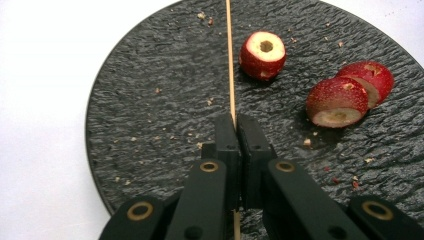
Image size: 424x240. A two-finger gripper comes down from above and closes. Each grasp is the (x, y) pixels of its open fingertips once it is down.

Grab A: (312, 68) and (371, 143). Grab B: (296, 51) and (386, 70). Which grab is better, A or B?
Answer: A

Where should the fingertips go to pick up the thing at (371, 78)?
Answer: [[310, 74], [375, 134]]

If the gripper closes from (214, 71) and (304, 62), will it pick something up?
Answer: Yes

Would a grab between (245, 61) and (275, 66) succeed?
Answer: No

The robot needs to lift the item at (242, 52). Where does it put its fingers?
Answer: [[223, 57], [298, 70]]

